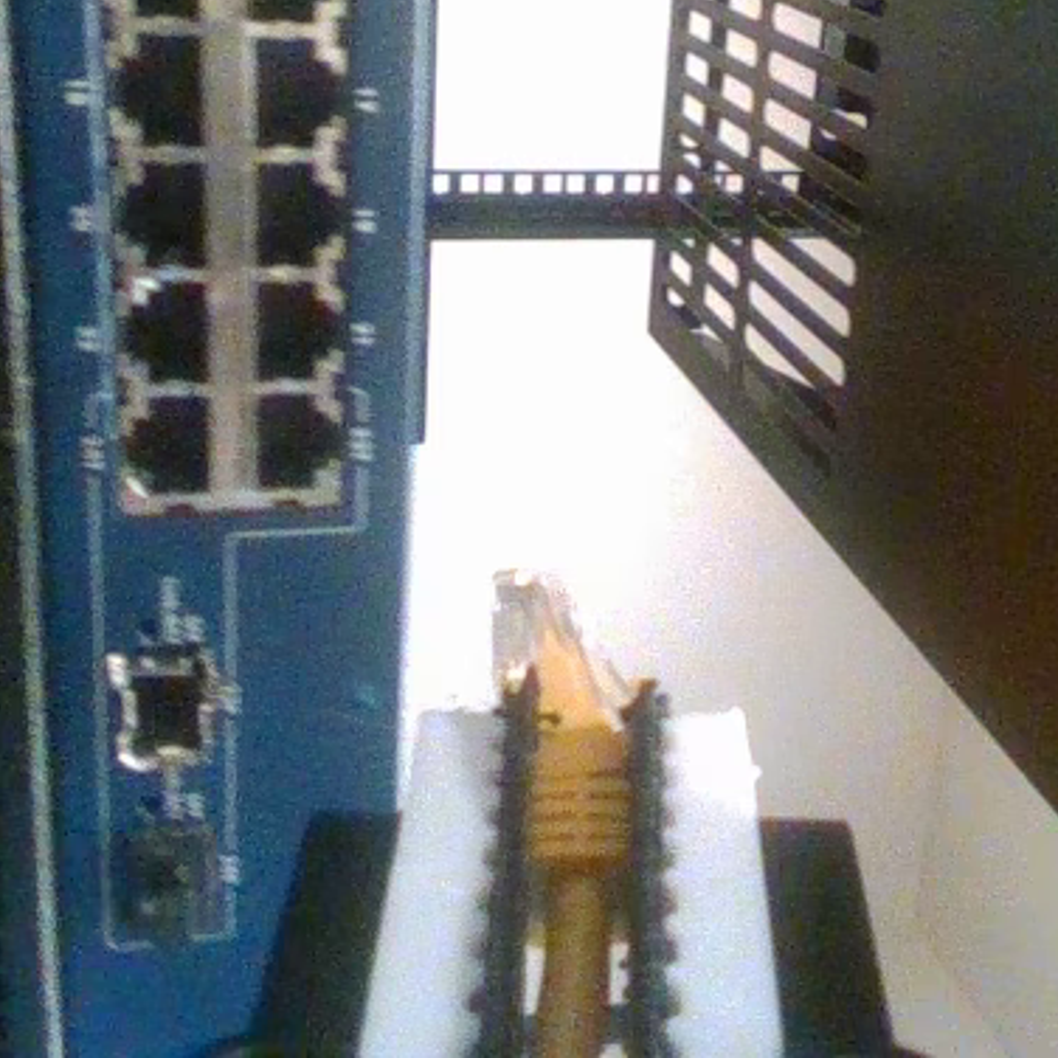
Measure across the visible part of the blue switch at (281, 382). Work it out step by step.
Physical span ≈ 4.4 cm
Edges: (37, 382), (420, 382)
Apparent span = 420 - 37 = 383 px
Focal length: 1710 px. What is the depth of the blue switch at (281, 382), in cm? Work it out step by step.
Distance from the camera = focal length · physical span / apparent span = 1710 · 4.4 / 383 = 19.6 cm
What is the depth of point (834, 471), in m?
0.487
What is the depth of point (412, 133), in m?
0.197
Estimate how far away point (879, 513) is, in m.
0.453
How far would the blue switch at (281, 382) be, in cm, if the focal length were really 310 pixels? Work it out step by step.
Distance from the camera = focal length · physical span / apparent span = 310 · 4.4 / 383 = 3.6 cm
